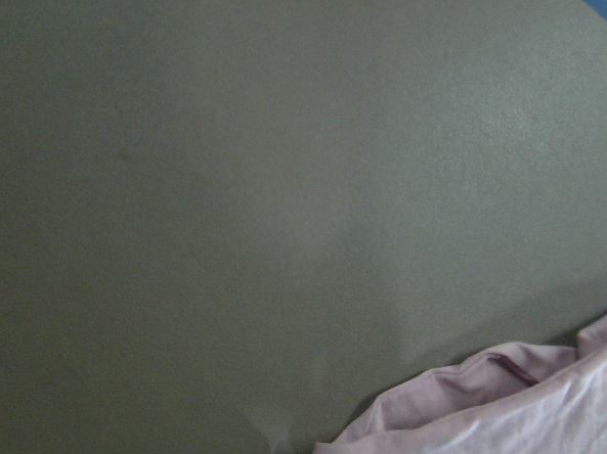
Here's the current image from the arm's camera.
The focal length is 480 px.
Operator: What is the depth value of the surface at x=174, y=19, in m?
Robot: 0.158 metres
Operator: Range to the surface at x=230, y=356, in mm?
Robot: 153 millimetres
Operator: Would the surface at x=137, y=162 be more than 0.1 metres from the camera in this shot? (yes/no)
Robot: yes
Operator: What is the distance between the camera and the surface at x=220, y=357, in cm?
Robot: 15.2 centimetres
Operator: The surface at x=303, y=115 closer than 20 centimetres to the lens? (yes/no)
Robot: yes
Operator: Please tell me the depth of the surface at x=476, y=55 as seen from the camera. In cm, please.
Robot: 18.3 centimetres
